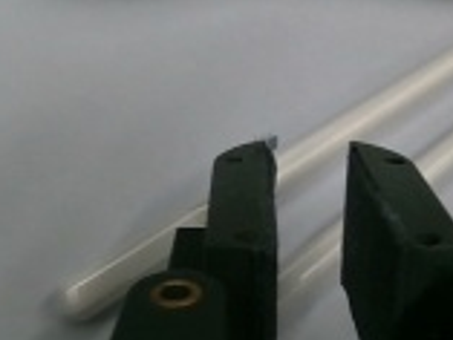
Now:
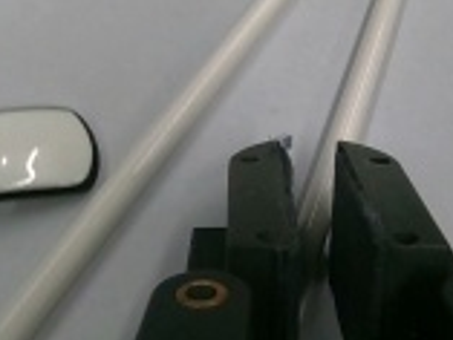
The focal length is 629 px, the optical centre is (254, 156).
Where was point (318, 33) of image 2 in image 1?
out of view
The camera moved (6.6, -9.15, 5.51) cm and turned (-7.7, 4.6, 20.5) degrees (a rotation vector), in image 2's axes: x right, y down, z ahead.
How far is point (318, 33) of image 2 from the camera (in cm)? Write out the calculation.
Match in image 1: out of view, so can't triangulate
Estimated depth: about 13.4 cm
